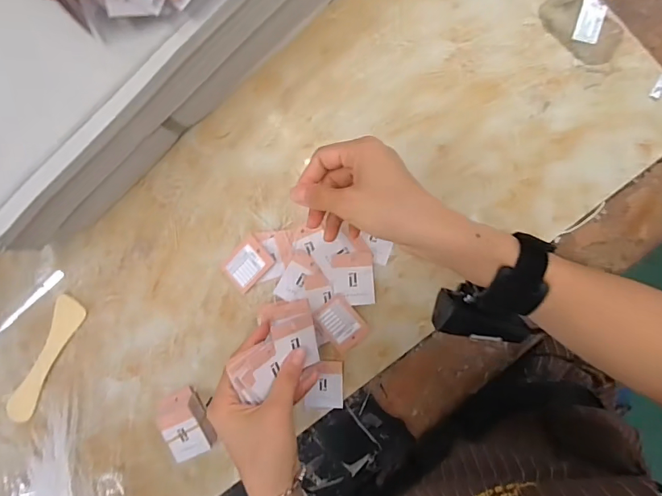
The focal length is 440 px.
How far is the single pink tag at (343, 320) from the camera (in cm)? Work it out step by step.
Opposite edges: (325, 303), (357, 343)
Actual size ≈ 4.9 cm
Apparent size = √((357 - 325)² + (343 - 303)²) = 51 px
Depth = focal length · actual size / apparent size = 440 · 4.9 / 51 = 42.3 cm
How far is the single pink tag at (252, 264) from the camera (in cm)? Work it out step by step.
Opposite edges: (231, 280), (264, 247)
Actual size ≈ 4.6 cm
Apparent size = √((264 - 231)² + (280 - 247)²) = 47 px
Depth = focal length · actual size / apparent size = 440 · 4.6 / 47 = 43.1 cm
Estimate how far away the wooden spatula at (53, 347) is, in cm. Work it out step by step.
Opposite edges: (76, 299), (14, 422)
Actual size ≈ 14.7 cm
Apparent size = √((76 - 14)² + (422 - 299)²) = 138 px
Depth = focal length · actual size / apparent size = 440 · 14.7 / 138 = 46.9 cm
